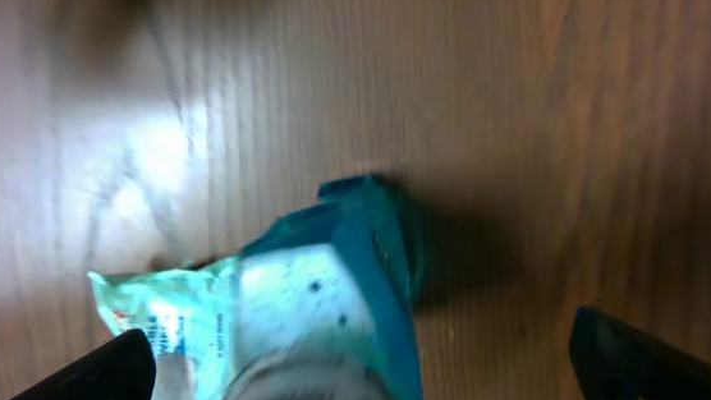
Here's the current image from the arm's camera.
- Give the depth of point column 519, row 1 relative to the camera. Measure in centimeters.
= 19.2
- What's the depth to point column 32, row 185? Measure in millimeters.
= 223
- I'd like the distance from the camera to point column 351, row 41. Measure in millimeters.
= 200
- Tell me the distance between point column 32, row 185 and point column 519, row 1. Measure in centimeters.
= 26.9
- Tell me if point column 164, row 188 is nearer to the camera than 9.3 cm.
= No.
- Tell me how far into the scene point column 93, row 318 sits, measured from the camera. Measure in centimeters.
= 23.0
